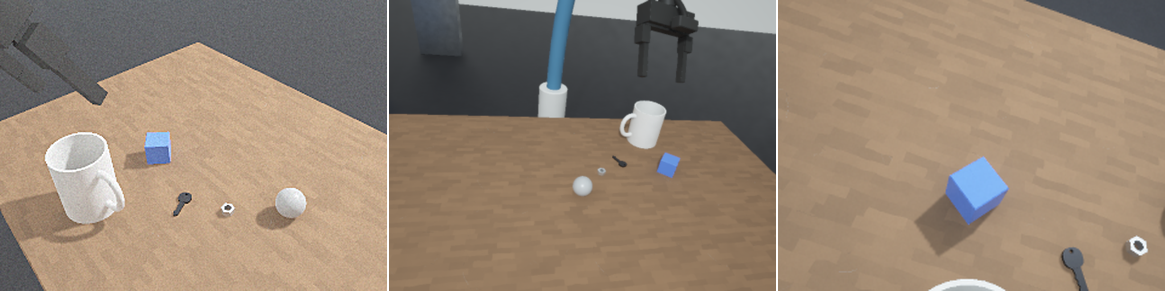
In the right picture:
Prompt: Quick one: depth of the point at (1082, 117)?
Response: about 38.9 cm

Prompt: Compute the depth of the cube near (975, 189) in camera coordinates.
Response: about 27.7 cm

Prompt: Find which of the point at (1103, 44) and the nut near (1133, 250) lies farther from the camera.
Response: the point at (1103, 44)

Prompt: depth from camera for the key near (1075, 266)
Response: about 28.9 cm

